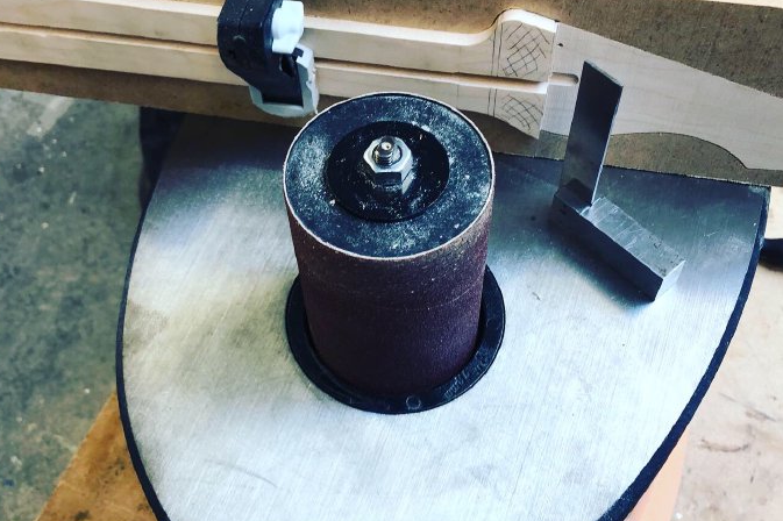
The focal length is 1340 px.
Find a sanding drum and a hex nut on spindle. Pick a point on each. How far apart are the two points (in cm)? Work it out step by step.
Sanding drum: at (391, 250), depth ≈ 46.7 cm
Hex nut on spindle: at (389, 163), depth ≈ 47.8 cm
Gap in the image plane ≈ 3.1 cm
Depth gap = 47.8 - 46.7 = 1.1 cm
Distance = √(gap in the image plane² + depth gap²) = √(3.1² + 1.1²) = 3.3 cm
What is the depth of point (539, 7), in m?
0.550
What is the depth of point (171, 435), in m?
0.558
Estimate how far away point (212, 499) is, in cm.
54.2
